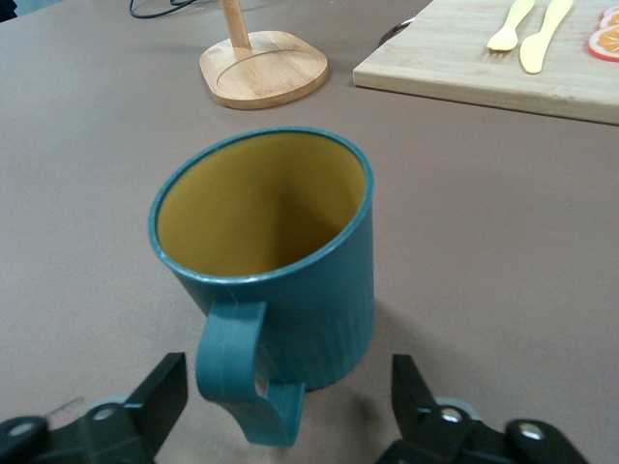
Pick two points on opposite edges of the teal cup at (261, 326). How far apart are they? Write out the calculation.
Actual size ≈ 13.0 cm
Endpoints: (260, 130), (262, 444)
Size in pixels = √((262 - 260)² + (444 - 130)²) = 314 px
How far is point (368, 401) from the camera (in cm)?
17.3
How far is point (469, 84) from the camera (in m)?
0.326
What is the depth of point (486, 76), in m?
0.330
